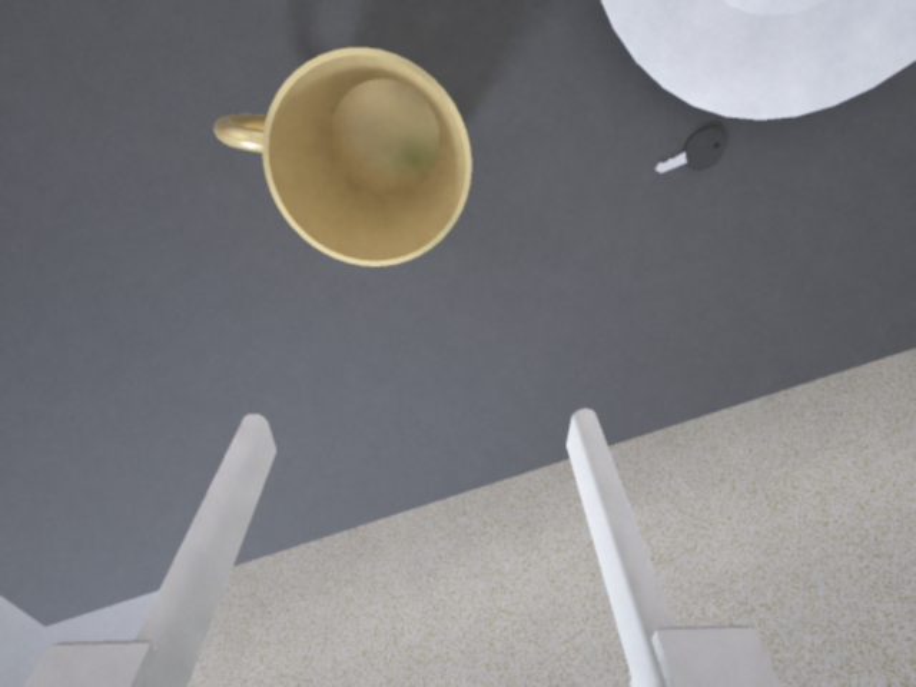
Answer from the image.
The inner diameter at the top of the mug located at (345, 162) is 8.6cm.
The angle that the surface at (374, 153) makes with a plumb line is 90 degrees.
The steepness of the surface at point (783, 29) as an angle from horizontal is 17 degrees.
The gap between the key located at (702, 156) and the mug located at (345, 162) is 14.6cm.
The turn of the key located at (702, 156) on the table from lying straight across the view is 22 degrees.
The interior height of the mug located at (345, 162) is 11.1cm.
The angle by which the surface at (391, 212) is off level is 85 degrees.
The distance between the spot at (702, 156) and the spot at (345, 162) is 24.0cm.
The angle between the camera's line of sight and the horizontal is 61 degrees.
